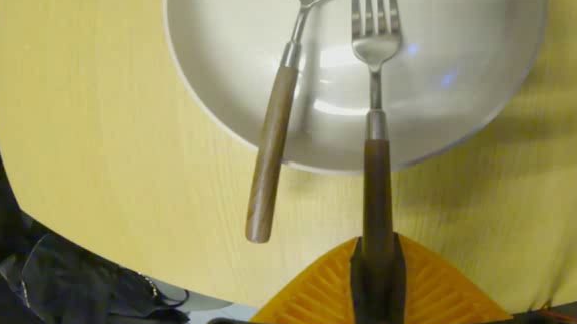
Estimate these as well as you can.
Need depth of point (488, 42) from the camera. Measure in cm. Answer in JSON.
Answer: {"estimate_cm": 13.4}
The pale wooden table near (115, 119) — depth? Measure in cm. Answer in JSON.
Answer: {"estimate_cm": 23.9}
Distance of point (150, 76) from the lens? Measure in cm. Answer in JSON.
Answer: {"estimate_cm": 21.4}
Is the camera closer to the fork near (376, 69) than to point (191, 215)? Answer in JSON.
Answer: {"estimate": true}
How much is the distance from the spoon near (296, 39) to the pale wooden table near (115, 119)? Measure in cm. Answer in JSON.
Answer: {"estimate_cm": 17.2}
